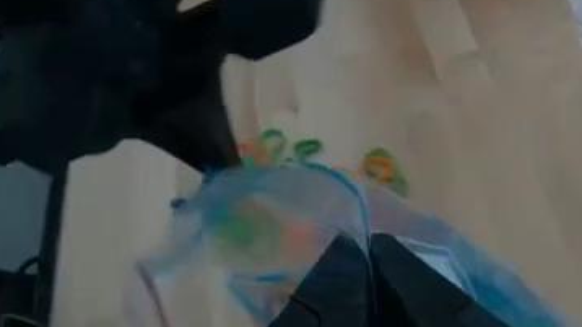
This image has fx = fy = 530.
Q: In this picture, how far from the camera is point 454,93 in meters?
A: Roughly 0.459 meters.
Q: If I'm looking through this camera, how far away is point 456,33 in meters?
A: Roughly 0.492 meters.
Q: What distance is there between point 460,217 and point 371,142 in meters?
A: Roughly 0.102 meters.
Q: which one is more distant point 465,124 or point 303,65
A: Point 303,65.
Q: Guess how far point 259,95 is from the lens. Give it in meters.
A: Roughly 0.521 meters.
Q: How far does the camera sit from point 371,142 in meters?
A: Roughly 0.458 meters.
